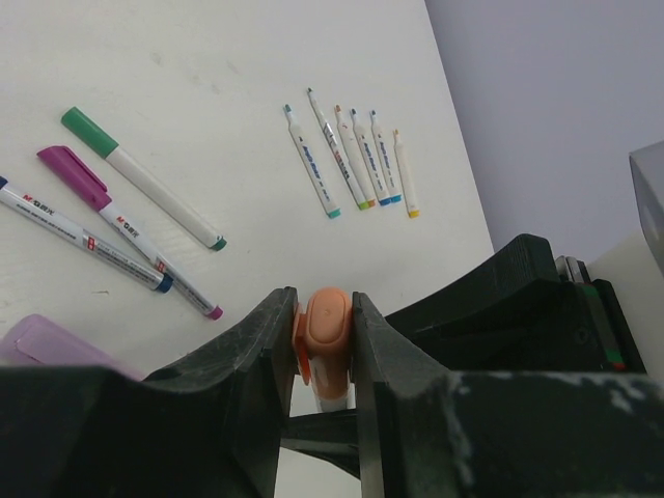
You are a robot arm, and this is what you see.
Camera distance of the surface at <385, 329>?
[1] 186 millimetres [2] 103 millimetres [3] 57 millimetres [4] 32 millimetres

[2]

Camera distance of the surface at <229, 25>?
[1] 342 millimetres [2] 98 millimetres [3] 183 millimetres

[1]

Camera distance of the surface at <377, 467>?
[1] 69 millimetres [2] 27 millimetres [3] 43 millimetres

[1]

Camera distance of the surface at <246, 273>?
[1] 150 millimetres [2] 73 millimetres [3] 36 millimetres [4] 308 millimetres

[4]

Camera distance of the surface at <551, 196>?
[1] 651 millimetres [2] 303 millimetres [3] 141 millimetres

[1]

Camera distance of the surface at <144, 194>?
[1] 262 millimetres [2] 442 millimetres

[1]

